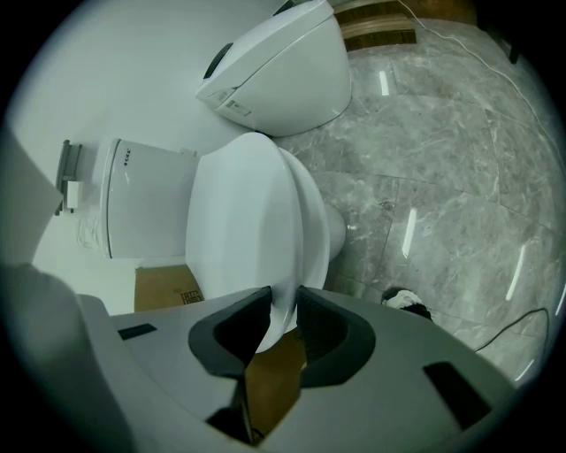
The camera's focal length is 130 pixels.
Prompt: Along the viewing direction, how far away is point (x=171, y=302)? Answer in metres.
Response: about 0.374 m

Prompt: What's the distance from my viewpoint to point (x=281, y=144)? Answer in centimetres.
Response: about 73.5 cm

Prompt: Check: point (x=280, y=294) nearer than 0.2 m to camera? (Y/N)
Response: Y

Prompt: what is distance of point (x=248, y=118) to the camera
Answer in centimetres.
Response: about 51.7 cm

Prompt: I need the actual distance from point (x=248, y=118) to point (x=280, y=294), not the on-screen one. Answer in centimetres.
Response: about 70.9 cm

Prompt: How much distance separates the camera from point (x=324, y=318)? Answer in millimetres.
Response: about 69 mm

